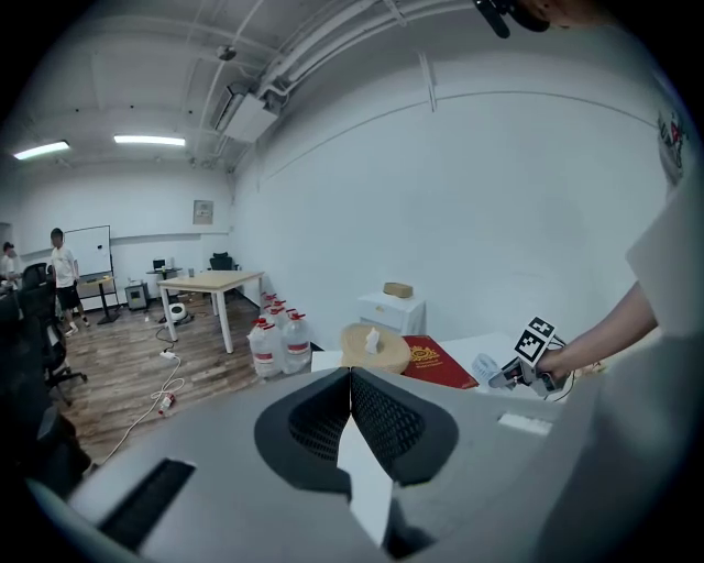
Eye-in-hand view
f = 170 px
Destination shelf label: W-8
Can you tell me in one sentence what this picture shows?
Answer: A wide fisheye view from a gripper shows a white-walled room with tables, large water jugs, a red book-like item, a person's arm holding a device with a black-and-white marker, and people in the background.
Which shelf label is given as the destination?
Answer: W-8
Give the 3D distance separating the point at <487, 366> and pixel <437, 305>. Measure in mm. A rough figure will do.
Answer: 587
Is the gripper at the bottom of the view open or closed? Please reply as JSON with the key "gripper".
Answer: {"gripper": "closed"}
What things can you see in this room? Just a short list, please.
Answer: Tables, water jugs, chairs, whiteboard, red book-like item, people
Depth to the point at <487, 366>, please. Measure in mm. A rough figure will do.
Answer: 367
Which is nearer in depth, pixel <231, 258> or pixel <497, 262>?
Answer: pixel <497, 262>
